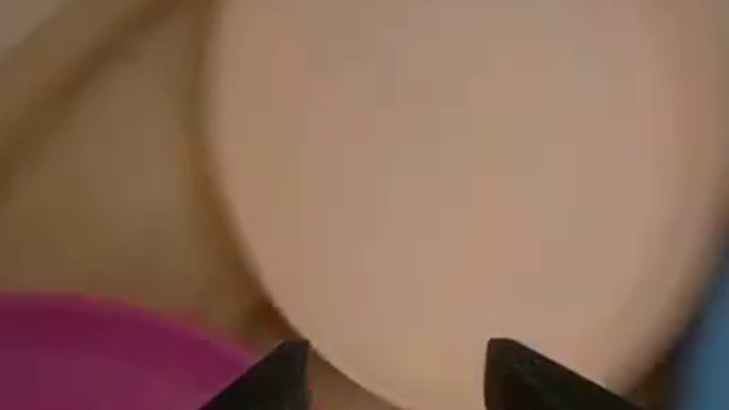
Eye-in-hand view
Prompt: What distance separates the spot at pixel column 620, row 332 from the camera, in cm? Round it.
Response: It's 25 cm away.

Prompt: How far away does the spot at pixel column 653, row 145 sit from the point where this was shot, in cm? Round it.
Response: Around 25 cm.

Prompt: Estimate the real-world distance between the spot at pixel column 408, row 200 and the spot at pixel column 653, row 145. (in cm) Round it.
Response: Just about 11 cm.

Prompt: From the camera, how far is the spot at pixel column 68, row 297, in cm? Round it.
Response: Close to 17 cm.

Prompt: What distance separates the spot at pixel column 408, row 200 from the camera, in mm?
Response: It's 209 mm away.

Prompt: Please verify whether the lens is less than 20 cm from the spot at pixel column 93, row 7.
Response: yep

